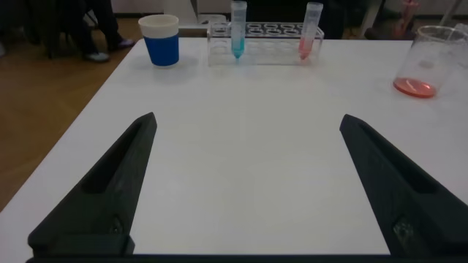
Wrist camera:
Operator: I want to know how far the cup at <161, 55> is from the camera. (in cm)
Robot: Roughly 47.4 cm.
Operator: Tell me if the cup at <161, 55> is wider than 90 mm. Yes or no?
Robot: No
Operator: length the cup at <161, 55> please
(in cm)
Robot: I make the cup at <161, 55> about 10.5 cm.
